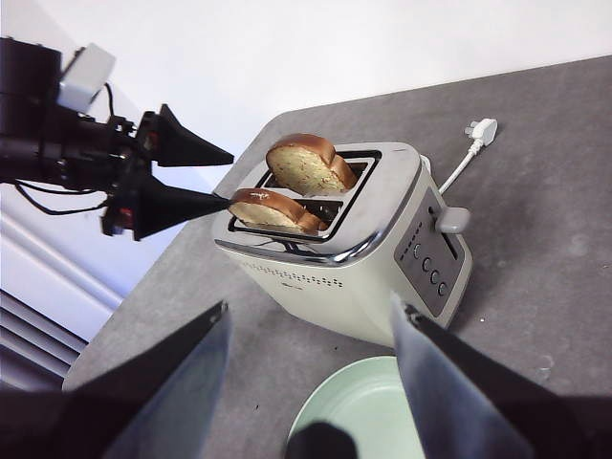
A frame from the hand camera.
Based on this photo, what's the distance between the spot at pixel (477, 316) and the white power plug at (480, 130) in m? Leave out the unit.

0.287

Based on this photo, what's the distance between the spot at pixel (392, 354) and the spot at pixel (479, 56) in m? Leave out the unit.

0.528

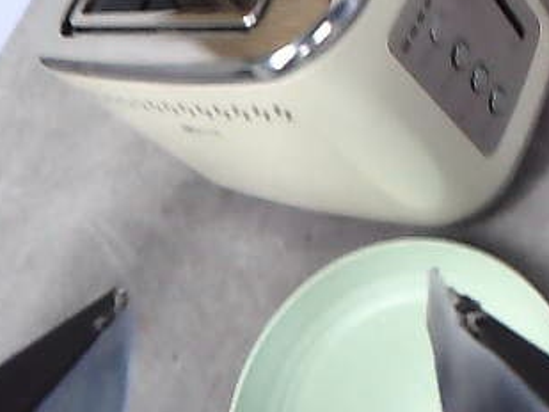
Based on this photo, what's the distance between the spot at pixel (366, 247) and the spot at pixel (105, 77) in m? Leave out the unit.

0.171

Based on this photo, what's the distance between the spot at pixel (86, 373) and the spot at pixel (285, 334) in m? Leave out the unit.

0.367

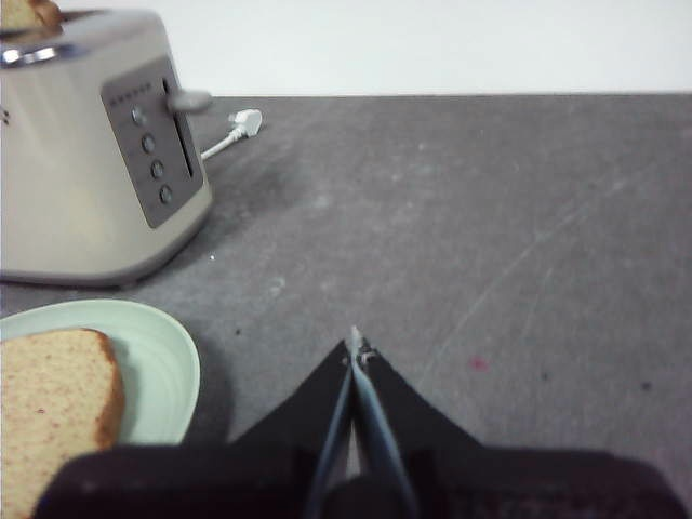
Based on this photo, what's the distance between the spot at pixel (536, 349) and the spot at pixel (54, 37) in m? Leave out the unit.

0.355

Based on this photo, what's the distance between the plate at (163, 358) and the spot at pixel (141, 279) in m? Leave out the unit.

0.115

